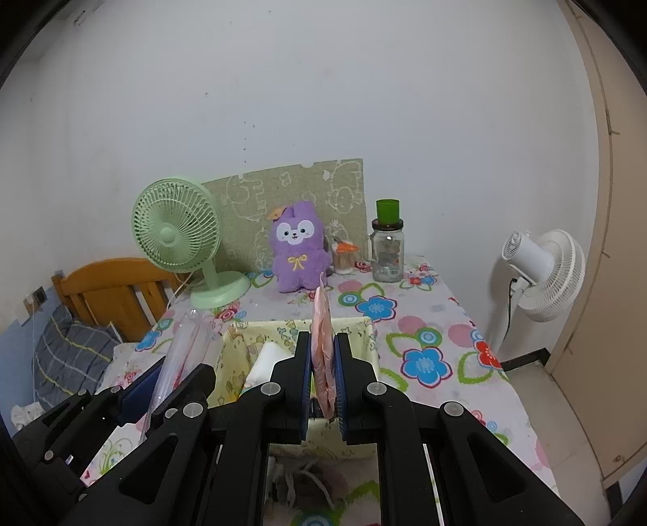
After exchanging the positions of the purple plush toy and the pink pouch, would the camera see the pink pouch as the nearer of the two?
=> no
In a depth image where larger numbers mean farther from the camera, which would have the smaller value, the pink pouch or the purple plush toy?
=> the pink pouch
